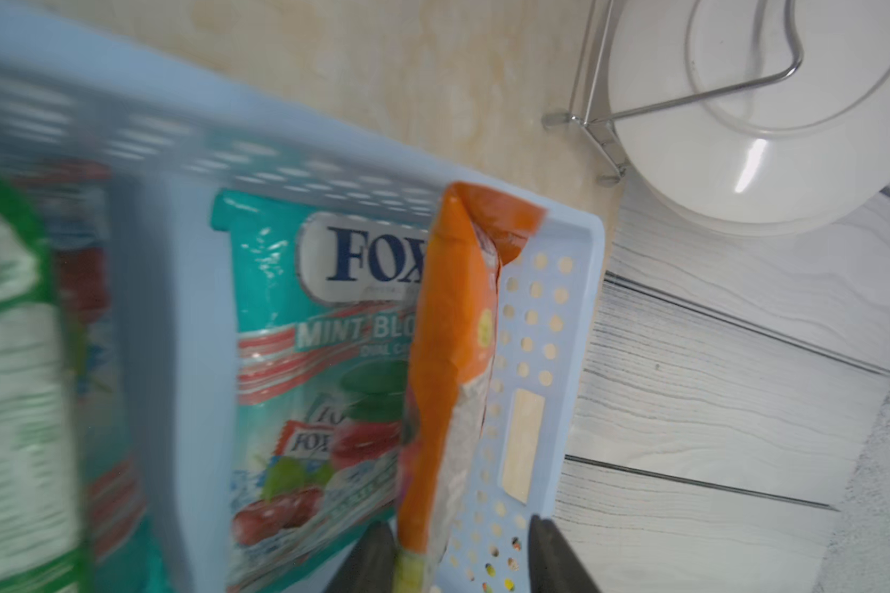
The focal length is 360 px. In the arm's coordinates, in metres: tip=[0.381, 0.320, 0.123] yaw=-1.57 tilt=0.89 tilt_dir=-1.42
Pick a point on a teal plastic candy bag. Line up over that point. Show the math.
Teal plastic candy bag: at (312, 371)
Going straight down, the gripper lands at: (311, 412)
Offset right in the picture ≈ 0.002 m
Offset up in the picture ≈ 0.017 m
Picture right, in the arm's axes = (cos(yaw), sin(yaw)) = (cos(-1.57), sin(-1.57)) = (0.001, -1.000)
Picture up, in the arm's axes = (-sin(yaw), cos(yaw)) = (1.000, 0.001)
Move = offset right * picture right + offset up * picture up = 0.002 * (0.001, -1.000) + 0.017 * (1.000, 0.001) = (0.017, -0.002) m
Goal = tip + move = (0.381, 0.320) + (0.017, -0.002) = (0.398, 0.318) m
Length of the move = sqrt(0.017^2 + (-0.002)^2) = 0.017 m
Lined up before the move (within 0.02 m)? 0.017 < 0.02, so yes
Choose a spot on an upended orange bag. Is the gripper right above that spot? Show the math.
Upended orange bag: at (451, 342)
Going straight down, the gripper lands at: (311, 412)
Offset right in the picture ≈ -0.003 m
Offset up in the picture ≈ 0.050 m
Picture right, in the arm's axes = (cos(yaw), sin(yaw)) = (cos(-1.57), sin(-1.57)) = (0.001, -1.000)
Picture up, in the arm's axes = (-sin(yaw), cos(yaw)) = (1.000, 0.001)
Move = offset right * picture right + offset up * picture up = -0.003 * (0.001, -1.000) + 0.050 * (1.000, 0.001) = (0.050, 0.003) m
Goal = tip + move = (0.381, 0.320) + (0.050, 0.003) = (0.431, 0.323) m
Length of the move = sqrt(0.050^2 + 0.003^2) = 0.050 m
Lined up (within 0.02 m)? 0.050 >= 0.02, so no
